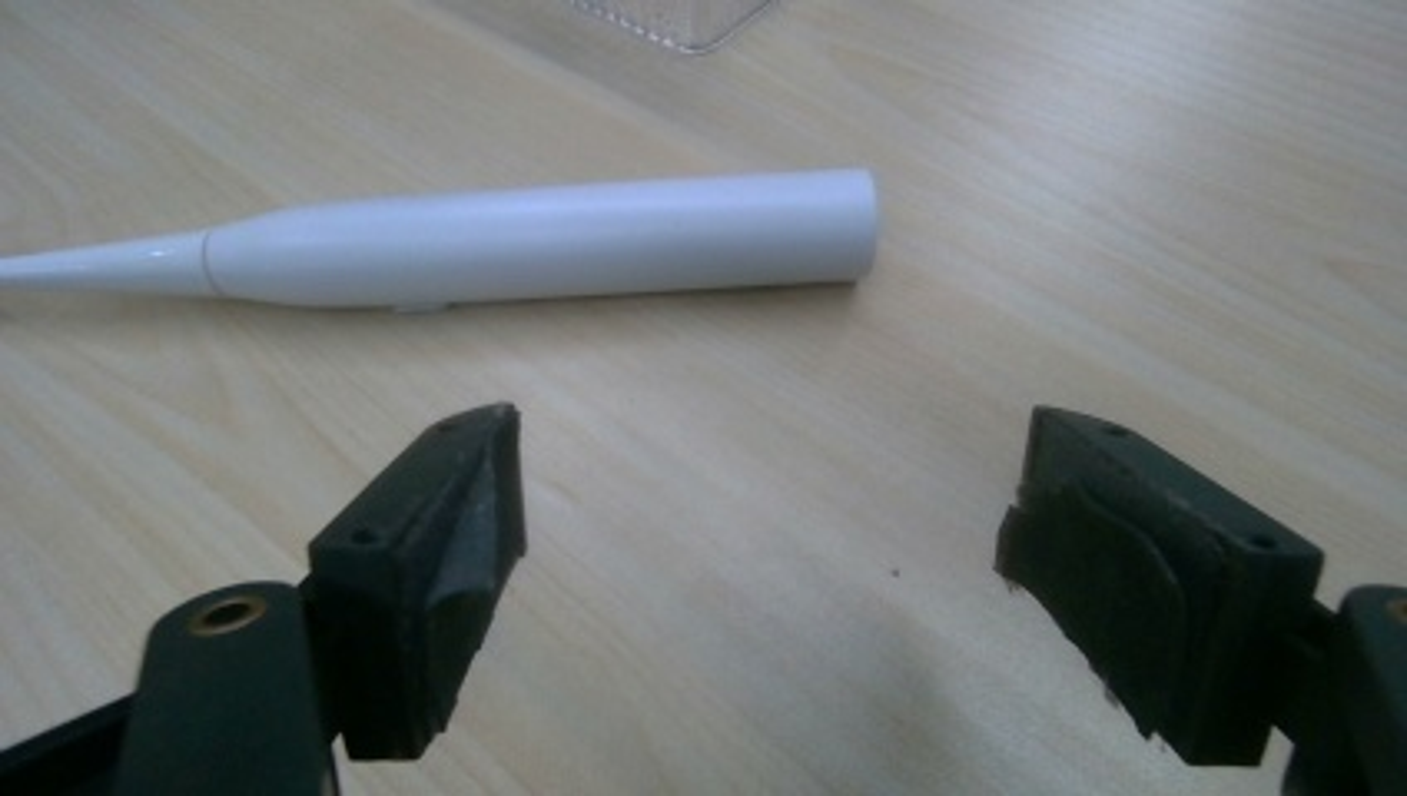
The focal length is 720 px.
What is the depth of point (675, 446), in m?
0.152
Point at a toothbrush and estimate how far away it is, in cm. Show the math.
Pixel: (406, 253)
Edges: (436, 198), (443, 303)
Size in the image = √((443 − 436)² + (303 − 198)²) = 105 px
Real size ≈ 2.3 cm
Distance = focal length × real size / size in the image = 720 × 2.3 / 105 = 15.8 cm
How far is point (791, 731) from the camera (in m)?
0.123
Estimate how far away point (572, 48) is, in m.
0.225
